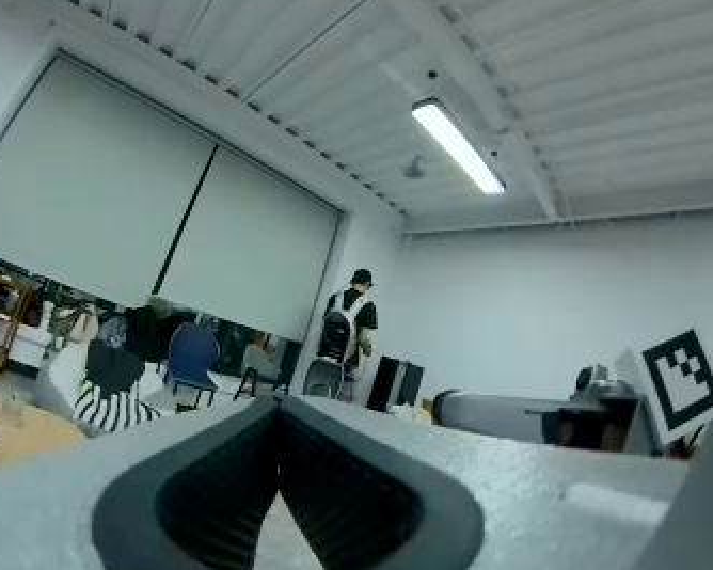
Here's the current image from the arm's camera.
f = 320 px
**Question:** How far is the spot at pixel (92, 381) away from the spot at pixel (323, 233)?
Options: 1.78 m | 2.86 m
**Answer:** 2.86 m

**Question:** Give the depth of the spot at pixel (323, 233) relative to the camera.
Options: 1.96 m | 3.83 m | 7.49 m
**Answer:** 3.83 m

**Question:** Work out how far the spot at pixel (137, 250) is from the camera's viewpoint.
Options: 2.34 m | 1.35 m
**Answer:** 2.34 m

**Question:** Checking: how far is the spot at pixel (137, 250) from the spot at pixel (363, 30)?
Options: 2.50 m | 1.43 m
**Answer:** 2.50 m

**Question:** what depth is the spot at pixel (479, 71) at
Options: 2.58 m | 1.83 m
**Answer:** 1.83 m

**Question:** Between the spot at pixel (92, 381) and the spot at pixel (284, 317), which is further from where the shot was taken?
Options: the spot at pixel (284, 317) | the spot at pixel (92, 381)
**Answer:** the spot at pixel (284, 317)

